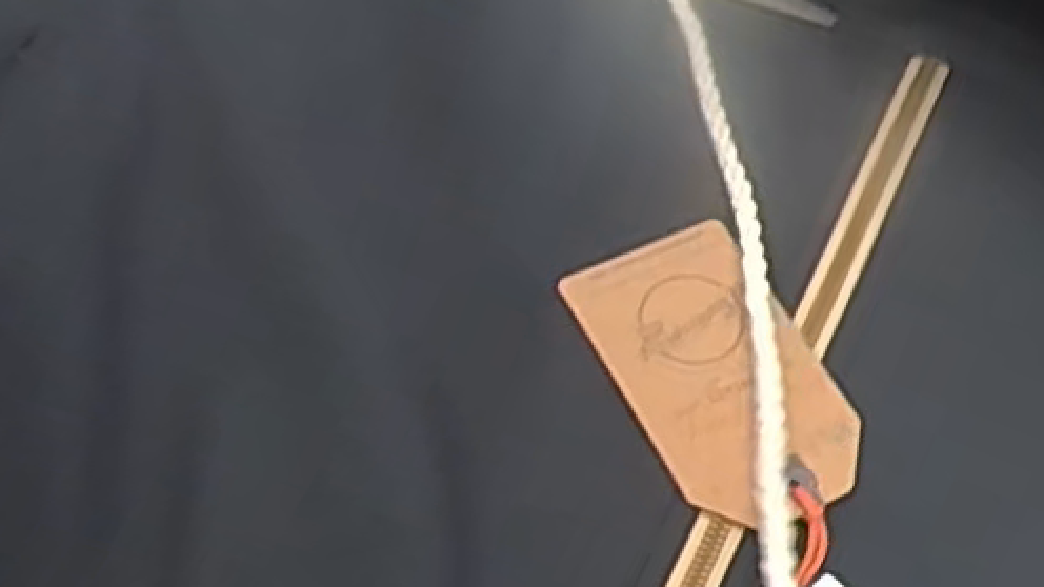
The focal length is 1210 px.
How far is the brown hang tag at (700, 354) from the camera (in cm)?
35.9
